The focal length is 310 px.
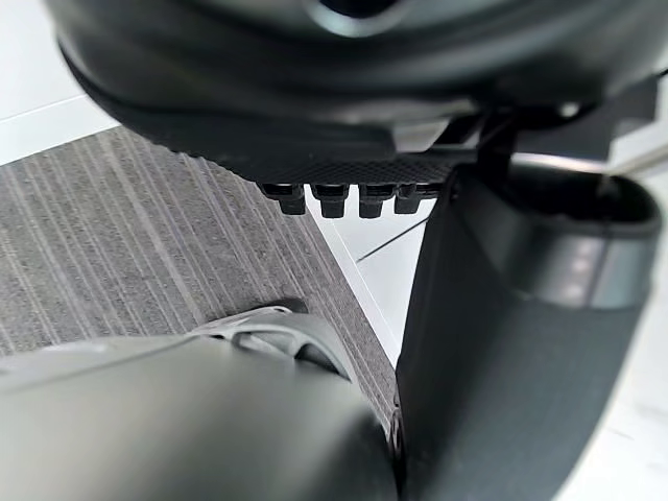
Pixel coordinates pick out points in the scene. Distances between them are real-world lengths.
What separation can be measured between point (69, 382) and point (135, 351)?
25 millimetres

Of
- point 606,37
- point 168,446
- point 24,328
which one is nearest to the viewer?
point 606,37

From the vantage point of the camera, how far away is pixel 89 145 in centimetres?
55.0

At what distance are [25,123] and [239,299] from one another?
414 mm

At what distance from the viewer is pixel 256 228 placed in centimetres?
60.3

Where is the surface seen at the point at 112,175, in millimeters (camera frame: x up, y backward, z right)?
(159, -554, -422)

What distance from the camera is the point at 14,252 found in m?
0.50

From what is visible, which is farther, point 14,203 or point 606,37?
point 14,203

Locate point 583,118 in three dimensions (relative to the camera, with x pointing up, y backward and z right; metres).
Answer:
(0.022, -0.046, 0.035)

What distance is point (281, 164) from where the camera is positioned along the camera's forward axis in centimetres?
6.8

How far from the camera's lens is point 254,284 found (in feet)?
1.93

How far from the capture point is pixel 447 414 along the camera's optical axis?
0.164 ft

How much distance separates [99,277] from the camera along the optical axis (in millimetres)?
529

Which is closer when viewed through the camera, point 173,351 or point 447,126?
point 447,126

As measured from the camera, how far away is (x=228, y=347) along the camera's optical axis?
0.12m

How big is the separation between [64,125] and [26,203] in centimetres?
14.6

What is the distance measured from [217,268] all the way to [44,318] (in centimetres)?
27.7

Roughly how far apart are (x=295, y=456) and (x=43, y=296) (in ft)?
2.17

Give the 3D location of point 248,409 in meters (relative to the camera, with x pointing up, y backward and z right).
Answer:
(-0.035, -0.074, -0.024)

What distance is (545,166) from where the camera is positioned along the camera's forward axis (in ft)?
0.15

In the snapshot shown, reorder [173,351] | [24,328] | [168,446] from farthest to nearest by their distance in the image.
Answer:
[24,328]
[173,351]
[168,446]

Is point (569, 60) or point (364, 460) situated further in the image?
point (364, 460)

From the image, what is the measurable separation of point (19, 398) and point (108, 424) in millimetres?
27
